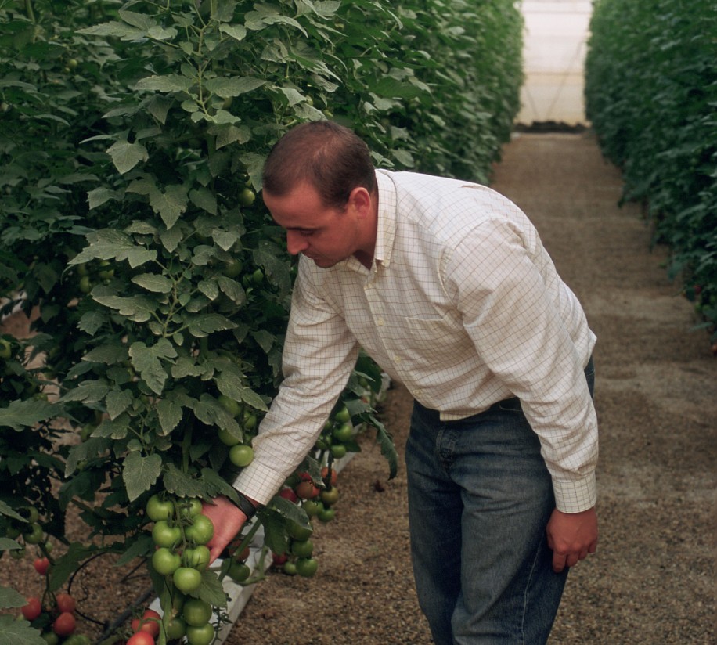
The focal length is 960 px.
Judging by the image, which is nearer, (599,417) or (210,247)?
(210,247)

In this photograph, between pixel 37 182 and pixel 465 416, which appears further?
pixel 37 182

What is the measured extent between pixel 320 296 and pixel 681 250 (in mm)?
4902

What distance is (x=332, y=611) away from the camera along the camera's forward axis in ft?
10.5

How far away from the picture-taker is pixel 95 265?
9.76ft

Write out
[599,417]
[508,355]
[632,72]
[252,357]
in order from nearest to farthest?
[508,355] → [252,357] → [599,417] → [632,72]

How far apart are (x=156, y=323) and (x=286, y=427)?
1.26ft

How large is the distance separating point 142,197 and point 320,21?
714 mm

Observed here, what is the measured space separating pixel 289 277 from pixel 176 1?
65 cm

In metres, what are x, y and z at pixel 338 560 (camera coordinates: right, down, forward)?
(-0.07, 0.88, 3.52)

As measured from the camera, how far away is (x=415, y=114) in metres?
3.85

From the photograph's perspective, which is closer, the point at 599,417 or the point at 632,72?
the point at 599,417

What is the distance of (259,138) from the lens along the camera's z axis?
220 cm

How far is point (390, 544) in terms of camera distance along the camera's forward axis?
144 inches

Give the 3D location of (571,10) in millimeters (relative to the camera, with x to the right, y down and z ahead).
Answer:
(6235, -9152, 28062)

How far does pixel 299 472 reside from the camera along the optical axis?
2.39 m

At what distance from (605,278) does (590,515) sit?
637cm

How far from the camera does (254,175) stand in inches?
80.3

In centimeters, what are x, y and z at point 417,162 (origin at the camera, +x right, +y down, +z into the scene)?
(24, -65, 387)

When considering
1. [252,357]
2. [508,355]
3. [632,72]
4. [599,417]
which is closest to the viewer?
[508,355]

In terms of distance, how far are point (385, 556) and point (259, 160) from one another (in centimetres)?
195

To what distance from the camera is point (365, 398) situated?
3510 mm

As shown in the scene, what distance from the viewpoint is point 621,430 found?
190 inches
